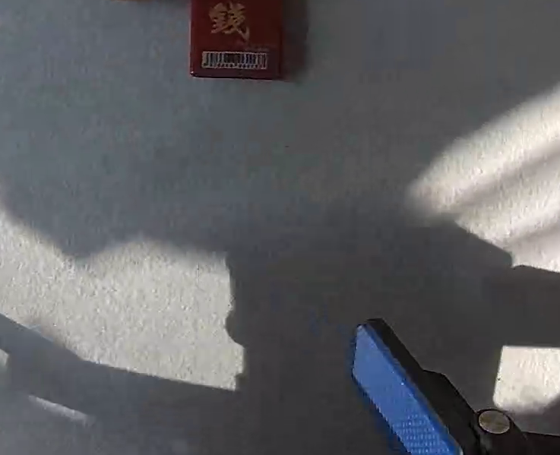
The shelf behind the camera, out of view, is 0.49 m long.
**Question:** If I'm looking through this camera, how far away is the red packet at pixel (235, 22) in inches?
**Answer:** The red packet at pixel (235, 22) sits about 6.2in away.

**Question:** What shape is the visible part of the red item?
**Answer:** Roughly rectangular

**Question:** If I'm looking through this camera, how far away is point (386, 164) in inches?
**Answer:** Roughly 7.2in.

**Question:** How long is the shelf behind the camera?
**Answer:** The shelf is 0.49 m long.

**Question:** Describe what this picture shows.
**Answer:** A red item with a gold character and a barcode is at the top of a pale, textured surface crossed by shadows and sunlight, with a blue and black gripper finger at the lower right.

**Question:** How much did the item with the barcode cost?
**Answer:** I can't tell its price from the photo.

